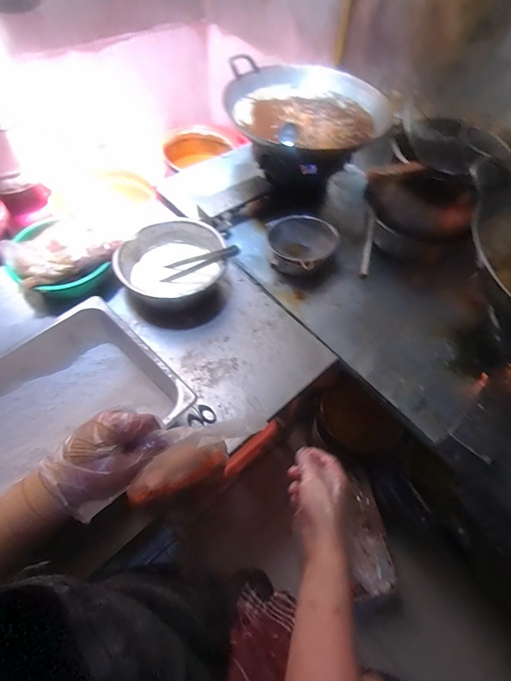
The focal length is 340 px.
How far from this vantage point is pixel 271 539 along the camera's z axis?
52.47 inches

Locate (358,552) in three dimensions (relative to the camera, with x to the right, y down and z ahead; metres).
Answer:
(0.367, 0.750, 1.199)

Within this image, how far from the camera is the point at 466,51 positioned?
3.753ft

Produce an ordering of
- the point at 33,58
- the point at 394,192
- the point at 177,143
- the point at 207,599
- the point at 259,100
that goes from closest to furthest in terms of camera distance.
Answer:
the point at 207,599
the point at 394,192
the point at 259,100
the point at 177,143
the point at 33,58

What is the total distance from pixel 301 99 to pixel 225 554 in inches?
62.72

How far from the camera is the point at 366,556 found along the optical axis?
3.867 ft

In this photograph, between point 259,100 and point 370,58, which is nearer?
point 259,100

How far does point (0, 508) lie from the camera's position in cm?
35.5

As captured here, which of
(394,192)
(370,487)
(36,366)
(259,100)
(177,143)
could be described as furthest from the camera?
(177,143)

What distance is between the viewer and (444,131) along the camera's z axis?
0.908 metres

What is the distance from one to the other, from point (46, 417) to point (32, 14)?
203.1 cm

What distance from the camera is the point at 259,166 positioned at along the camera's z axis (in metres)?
1.058

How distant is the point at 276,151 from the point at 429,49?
74.4 centimetres

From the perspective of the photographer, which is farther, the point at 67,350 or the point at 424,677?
the point at 424,677

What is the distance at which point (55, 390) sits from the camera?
0.733m

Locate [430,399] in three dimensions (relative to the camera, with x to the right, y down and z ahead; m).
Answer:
(0.407, 0.136, 0.786)

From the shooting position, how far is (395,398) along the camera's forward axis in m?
0.804

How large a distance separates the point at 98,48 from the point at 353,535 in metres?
2.736

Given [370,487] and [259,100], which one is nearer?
[259,100]

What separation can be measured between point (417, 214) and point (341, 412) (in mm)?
717

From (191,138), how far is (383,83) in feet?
2.783

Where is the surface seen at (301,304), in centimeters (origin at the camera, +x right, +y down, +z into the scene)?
(12.7, -10.0, 94.6)

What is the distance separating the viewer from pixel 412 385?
803mm
